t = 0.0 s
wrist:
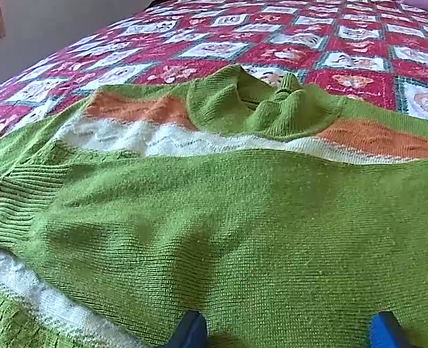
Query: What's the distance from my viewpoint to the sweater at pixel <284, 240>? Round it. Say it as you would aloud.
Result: five inches
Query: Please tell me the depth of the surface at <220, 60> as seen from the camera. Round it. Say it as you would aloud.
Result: fifteen inches
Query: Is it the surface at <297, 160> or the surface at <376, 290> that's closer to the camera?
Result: the surface at <376, 290>
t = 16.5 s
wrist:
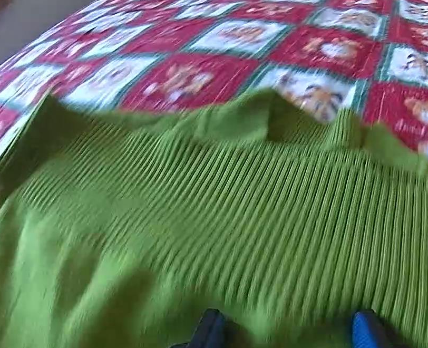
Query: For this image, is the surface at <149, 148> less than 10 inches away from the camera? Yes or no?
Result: yes
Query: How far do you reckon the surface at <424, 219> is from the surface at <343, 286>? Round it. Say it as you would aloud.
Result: two inches
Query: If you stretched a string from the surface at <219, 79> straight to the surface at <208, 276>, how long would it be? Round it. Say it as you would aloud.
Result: seven inches
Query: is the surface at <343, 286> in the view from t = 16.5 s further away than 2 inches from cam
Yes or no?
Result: yes
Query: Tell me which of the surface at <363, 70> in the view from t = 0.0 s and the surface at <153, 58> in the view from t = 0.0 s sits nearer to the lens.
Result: the surface at <363, 70> in the view from t = 0.0 s
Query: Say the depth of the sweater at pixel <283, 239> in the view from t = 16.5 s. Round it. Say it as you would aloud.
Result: five inches
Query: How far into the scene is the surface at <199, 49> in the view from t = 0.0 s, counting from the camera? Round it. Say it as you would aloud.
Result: seventeen inches
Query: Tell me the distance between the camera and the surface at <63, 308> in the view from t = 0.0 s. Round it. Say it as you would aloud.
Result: five inches
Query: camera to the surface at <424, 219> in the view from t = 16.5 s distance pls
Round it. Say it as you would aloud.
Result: five inches
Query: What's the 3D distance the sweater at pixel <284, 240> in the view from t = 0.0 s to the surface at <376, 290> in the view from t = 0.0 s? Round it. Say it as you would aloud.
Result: two inches
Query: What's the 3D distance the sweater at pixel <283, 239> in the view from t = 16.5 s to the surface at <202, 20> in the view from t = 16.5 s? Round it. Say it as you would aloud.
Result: thirteen inches
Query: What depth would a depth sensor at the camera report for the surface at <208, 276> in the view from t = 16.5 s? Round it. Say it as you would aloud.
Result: five inches
